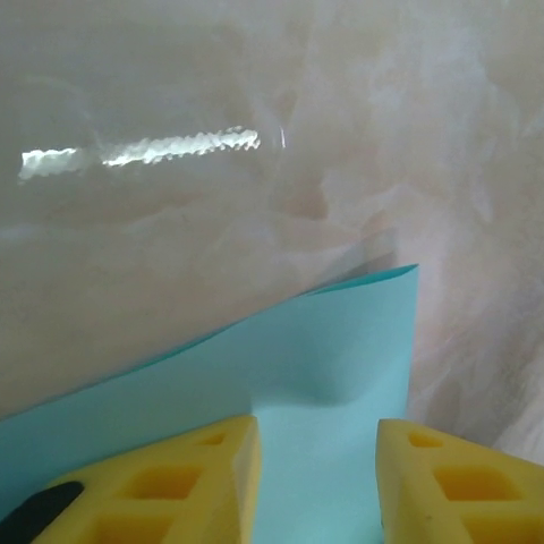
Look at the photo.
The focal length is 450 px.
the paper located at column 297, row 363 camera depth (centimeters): 10
